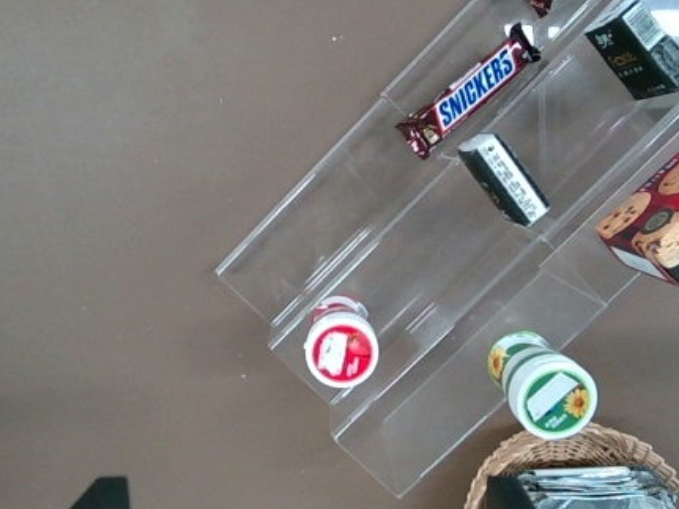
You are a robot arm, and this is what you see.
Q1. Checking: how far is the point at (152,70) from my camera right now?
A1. approx. 22.8 inches

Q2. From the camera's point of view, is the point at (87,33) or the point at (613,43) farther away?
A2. the point at (87,33)

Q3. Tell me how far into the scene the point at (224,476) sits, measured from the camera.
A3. approx. 25.2 inches

